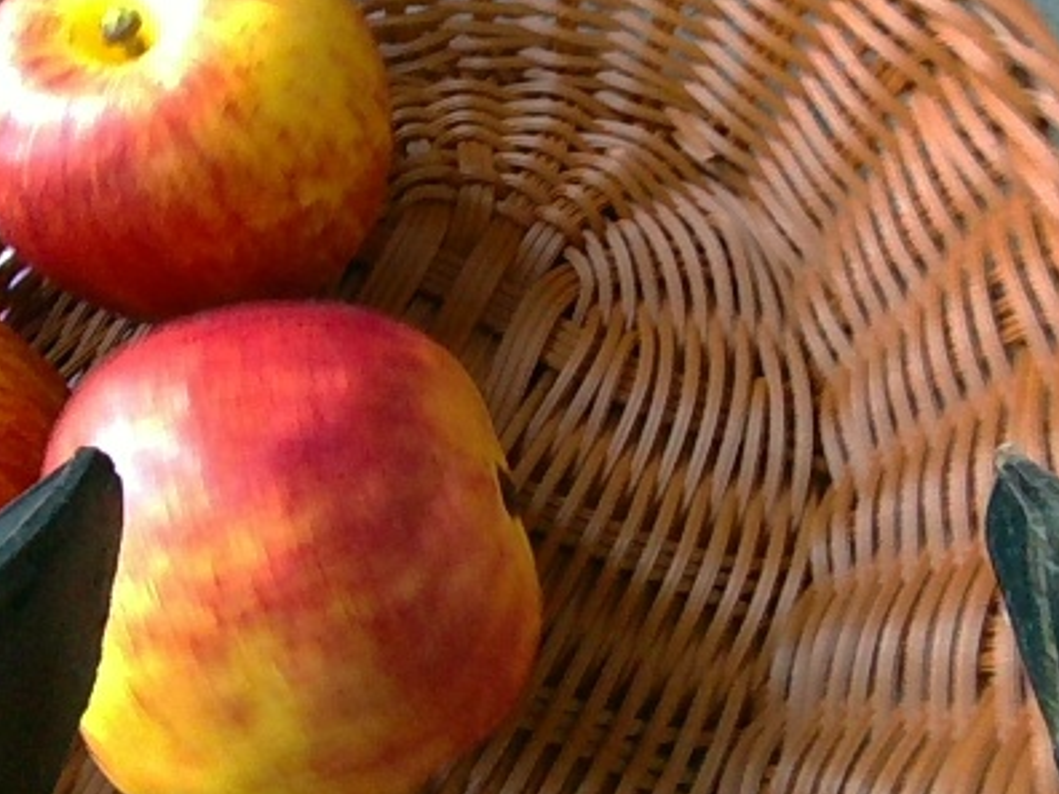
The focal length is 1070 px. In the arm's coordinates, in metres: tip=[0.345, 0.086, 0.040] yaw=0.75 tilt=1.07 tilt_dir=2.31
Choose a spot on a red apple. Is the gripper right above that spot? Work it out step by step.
Red apple: pixel (322, 634)
Spot straight below the gripper: (500, 606)
Error right in the picture ≈ -0.022 m
Error up in the picture ≈ -0.006 m
Picture right, in the arm's axes = (cos(yaw), sin(yaw)) = (cos(0.75), sin(0.75)) = (0.732, 0.682)
Picture up, in the arm's axes = (-sin(yaw), cos(yaw)) = (-0.682, 0.732)
Move = error right * picture right + error up * picture up = -0.022 * (0.732, 0.682) + (-0.006) * (-0.682, 0.732) = (-0.012, -0.019) m
Goal = tip + move = (0.345, 0.086) + (-0.012, -0.019) = (0.333, 0.067) m
Length of the move = sqrt((-0.012)^2 + (-0.019)^2) = 0.022 m
Lined up (within 0.02 m)? 0.022 >= 0.02, so no
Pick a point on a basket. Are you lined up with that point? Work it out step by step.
Basket: pixel (766, 220)
Spot straight below the gripper: (500, 606)
Error right in the picture ≈ 0.063 m
Error up in the picture ≈ 0.092 m
Picture right, in the arm's axes = (cos(yaw), sin(yaw)) = (cos(0.75), sin(0.75)) = (0.732, 0.682)
Picture up, in the arm's axes = (-sin(yaw), cos(yaw)) = (-0.682, 0.732)
Move = error right * picture right + error up * picture up = 0.063 * (0.732, 0.682) + 0.092 * (-0.682, 0.732) = (-0.017, 0.110) m
Goal = tip + move = (0.345, 0.086) + (-0.017, 0.110) = (0.328, 0.196) m
Length of the move = sqrt((-0.017)^2 + 0.110^2) = 0.111 m
Lined up (within 0.02 m)? 0.111 >= 0.02, so no
